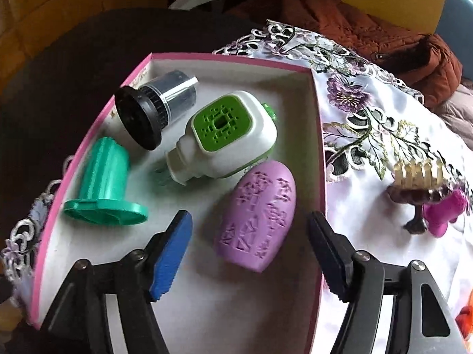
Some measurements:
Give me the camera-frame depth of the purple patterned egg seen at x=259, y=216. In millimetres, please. The depth is 118 mm.
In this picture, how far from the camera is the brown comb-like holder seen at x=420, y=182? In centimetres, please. Roughly 12.2 cm from the viewpoint.
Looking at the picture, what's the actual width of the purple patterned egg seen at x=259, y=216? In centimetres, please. Probably around 4.0 cm.
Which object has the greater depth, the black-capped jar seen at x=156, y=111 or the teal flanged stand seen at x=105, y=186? The black-capped jar.
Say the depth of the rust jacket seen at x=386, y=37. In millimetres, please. Roughly 413 mm.
